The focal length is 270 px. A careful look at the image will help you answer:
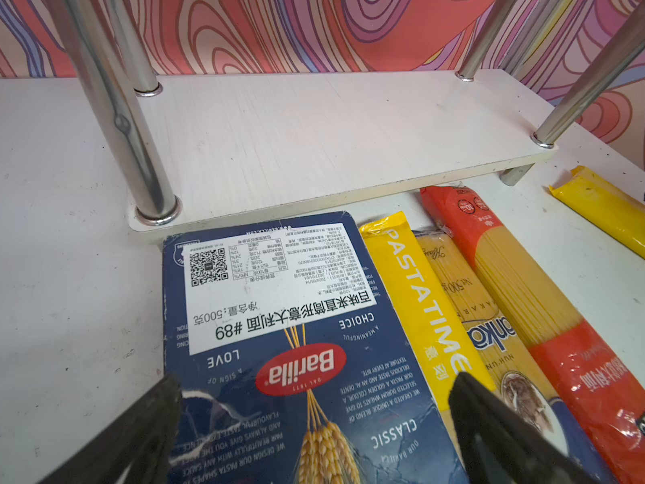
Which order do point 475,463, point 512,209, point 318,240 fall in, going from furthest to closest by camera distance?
point 512,209, point 318,240, point 475,463

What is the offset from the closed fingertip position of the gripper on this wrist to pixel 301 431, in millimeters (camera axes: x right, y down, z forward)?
(-8, 40, 41)

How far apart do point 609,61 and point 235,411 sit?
1.533 feet

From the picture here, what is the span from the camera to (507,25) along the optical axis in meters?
0.660

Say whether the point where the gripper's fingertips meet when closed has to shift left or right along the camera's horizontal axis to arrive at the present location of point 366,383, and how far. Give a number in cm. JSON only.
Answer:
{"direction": "right", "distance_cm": 2.8}

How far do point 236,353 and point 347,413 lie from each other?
6.7cm

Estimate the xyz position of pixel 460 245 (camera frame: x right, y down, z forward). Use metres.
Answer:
(0.151, 0.003, 0.304)

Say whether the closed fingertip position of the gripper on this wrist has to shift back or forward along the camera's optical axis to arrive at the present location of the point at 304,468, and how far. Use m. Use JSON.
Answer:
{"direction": "forward", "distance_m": 0.035}

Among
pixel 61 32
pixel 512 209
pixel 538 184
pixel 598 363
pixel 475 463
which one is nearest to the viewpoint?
pixel 475 463

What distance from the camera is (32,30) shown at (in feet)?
1.140

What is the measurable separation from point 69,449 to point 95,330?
72mm

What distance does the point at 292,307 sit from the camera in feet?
0.551

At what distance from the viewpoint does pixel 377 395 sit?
15.4cm

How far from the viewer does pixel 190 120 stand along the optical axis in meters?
0.264

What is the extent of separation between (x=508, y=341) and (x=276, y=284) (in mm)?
213

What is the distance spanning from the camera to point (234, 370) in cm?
14.4

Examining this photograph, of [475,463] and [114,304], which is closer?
[475,463]

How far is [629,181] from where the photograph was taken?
500 millimetres

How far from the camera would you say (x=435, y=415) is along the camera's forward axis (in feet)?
0.512

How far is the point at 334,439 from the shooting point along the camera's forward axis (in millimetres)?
139

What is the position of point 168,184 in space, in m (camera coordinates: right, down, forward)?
(-0.109, -0.038, 0.187)

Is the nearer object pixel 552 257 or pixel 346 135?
pixel 346 135

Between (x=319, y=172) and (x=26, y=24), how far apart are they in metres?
0.453

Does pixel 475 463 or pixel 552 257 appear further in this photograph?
pixel 552 257

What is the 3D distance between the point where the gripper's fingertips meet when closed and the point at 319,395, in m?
0.058

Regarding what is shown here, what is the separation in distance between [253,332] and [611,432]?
282 millimetres

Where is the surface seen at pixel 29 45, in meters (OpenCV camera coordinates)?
(-0.406, -0.255, 0.356)
